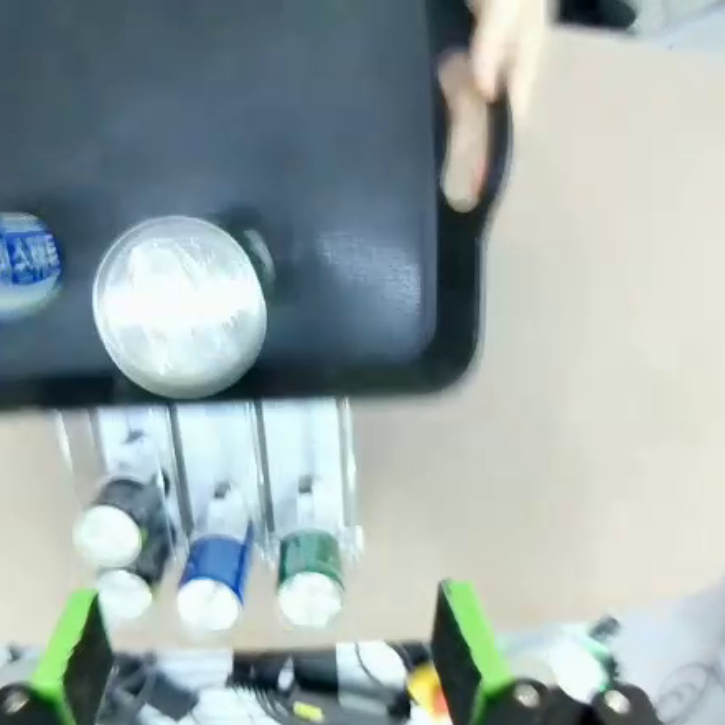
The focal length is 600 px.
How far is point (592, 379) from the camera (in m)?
0.509
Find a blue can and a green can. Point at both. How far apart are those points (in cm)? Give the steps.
Blue can: pixel (211, 589), depth ≈ 41.6 cm
Green can: pixel (310, 592), depth ≈ 41.4 cm
Gap in the image plane ≈ 7.1 cm
Depth gap = 41.6 - 41.4 = 0.2 cm
Distance = √(gap in the image plane² + depth gap²) = √(7.1² + 0.2²) = 7.1 cm
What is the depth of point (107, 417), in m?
0.522
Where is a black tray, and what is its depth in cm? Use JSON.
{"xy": [37, 132], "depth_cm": 33.3}
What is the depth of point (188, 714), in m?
0.795
